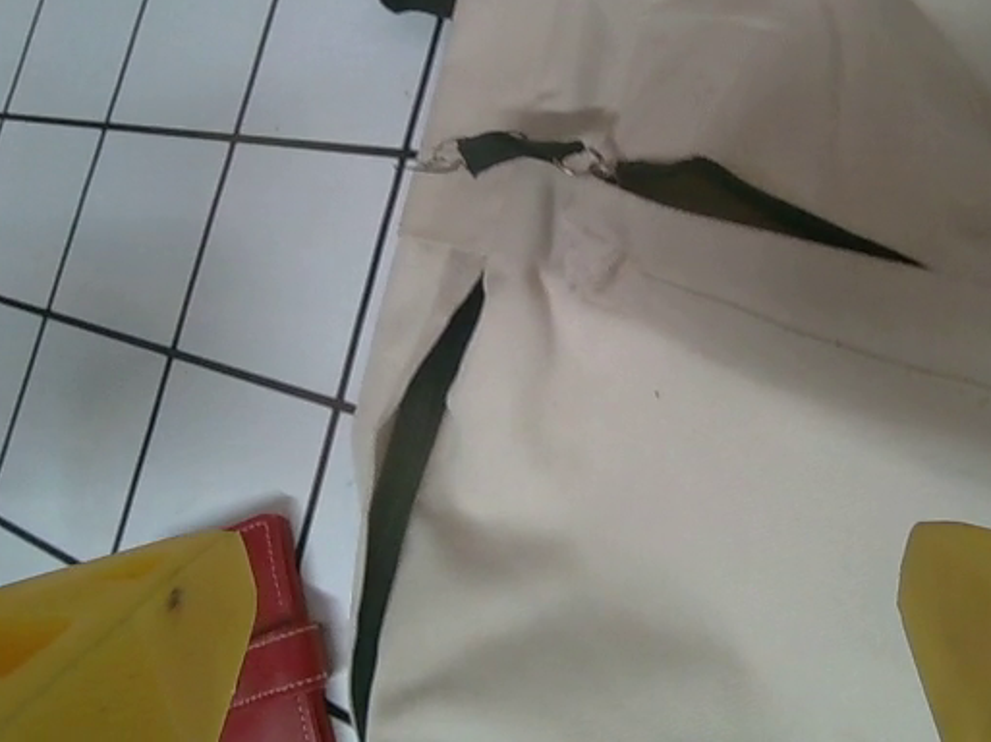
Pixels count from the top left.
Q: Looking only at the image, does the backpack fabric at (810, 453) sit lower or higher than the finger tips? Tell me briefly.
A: The backpack fabric at (810, 453) is higher in the image.
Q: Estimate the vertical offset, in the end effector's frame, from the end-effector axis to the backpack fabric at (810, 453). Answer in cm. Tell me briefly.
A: Go 4.4 cm down.
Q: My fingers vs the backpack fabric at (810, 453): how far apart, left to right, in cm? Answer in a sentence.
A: Seen from the wrist camera, the backpack fabric at (810, 453) is offset from the fingertips by 5.8 cm right.
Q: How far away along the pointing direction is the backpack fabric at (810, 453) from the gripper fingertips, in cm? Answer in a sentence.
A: In the gripper's forward direction, the gap from the tips to the backpack fabric at (810, 453) measures 7.6 cm.
